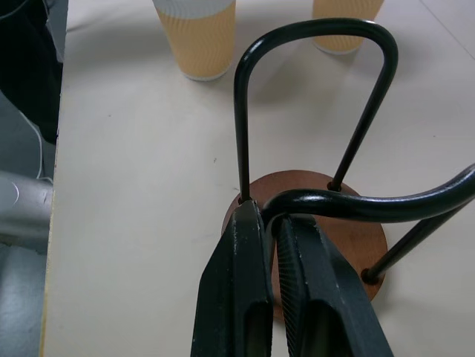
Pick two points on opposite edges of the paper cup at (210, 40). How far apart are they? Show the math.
Actual span ≈ 5.7 cm
Edges: (168, 40), (234, 40)
Span in pixels = 234 - 168 = 66 px
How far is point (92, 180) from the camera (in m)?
0.235
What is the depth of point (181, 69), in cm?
28.4
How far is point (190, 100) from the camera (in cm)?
27.4
